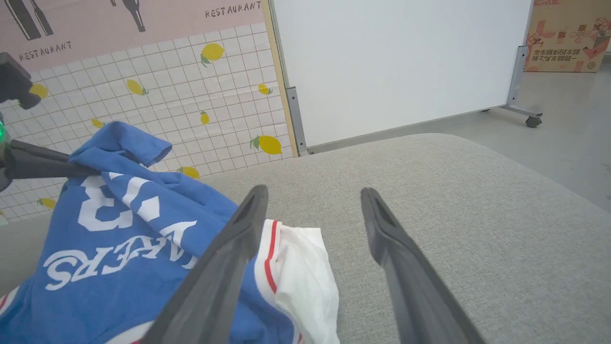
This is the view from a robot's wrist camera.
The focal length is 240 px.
In the comparison between the lemon-patterned tile wall seen at (167,81) and the grey cushion seen at (478,215), the closer to the camera is the grey cushion.
In the comparison between the surface at (539,267) and the white rolling panel seen at (401,62), the closer to the camera is the surface at (539,267).
In the comparison between the surface at (228,166) and the surface at (430,92), the closer to the camera is the surface at (228,166).
In the comparison between the surface at (162,112) and the surface at (352,148), the closer to the camera is the surface at (352,148).
In the comparison between the surface at (255,181) and the surface at (130,116), the closer to the camera is the surface at (255,181).
A string stretched from the grey cushion seen at (478,215) to the lemon-patterned tile wall seen at (167,81) would measure 82.4 centimetres.
